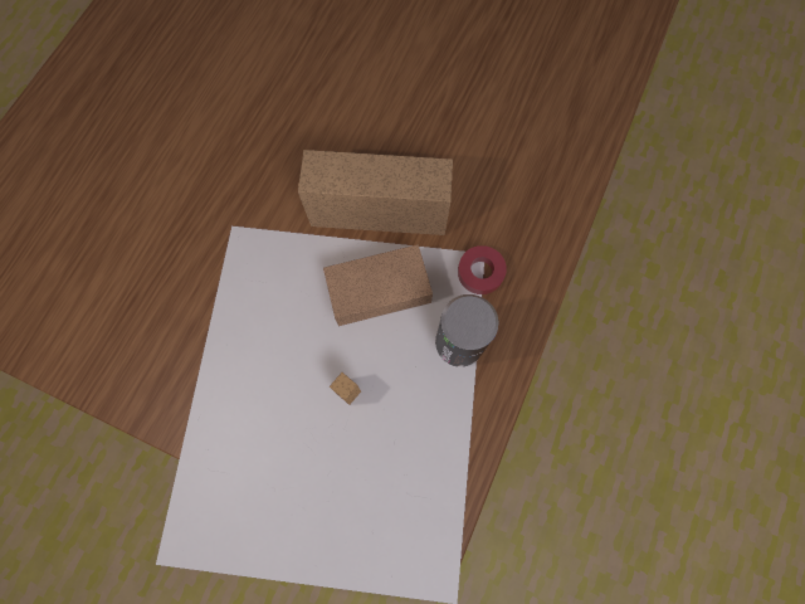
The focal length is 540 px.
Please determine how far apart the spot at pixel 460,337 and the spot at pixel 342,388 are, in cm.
15.7

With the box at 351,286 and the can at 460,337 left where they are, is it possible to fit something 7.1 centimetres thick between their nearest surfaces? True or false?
false

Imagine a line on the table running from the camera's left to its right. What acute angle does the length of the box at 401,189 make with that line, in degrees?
4

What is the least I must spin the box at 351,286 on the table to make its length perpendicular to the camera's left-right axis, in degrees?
76

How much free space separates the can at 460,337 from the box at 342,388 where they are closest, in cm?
11.4

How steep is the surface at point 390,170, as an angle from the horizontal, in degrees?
0

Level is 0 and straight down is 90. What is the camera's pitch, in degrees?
73

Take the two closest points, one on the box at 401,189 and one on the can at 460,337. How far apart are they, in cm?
12.6

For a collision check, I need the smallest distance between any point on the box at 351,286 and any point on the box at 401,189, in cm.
3.4

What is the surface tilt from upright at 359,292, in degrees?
90

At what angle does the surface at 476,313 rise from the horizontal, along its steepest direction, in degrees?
0

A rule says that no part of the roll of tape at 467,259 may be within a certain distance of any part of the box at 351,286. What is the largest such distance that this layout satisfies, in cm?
4.7

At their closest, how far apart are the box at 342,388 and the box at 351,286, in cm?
7.4

